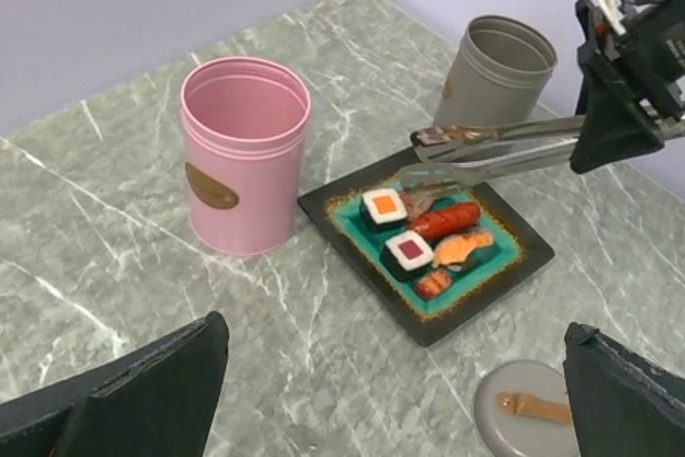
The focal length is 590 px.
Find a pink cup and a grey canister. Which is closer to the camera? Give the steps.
Pink cup: pixel (246, 107), depth ≈ 54.7 cm
Grey canister: pixel (495, 71), depth ≈ 62.0 cm
Compare the depths: 54.7 < 62.0
Answer: pink cup
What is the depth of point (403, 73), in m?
0.822
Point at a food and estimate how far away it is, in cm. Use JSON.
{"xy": [457, 217], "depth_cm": 63.4}
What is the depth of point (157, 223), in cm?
57.8
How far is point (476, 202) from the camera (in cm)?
68.3
